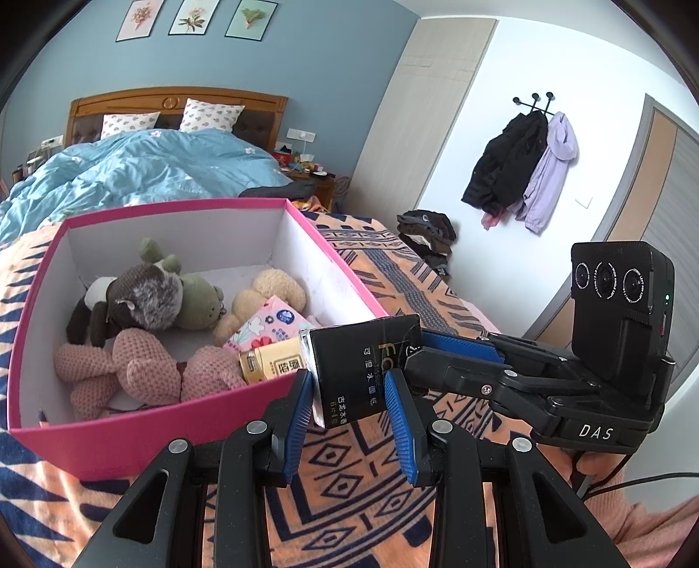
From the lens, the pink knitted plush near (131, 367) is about 4.8 inches away.
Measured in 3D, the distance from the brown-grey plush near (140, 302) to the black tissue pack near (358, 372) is 6.4 inches.
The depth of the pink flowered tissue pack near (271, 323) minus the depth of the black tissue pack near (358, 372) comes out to 4.6 inches.
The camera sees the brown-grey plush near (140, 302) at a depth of 5.9 inches.
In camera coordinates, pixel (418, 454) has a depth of 2.6 inches.
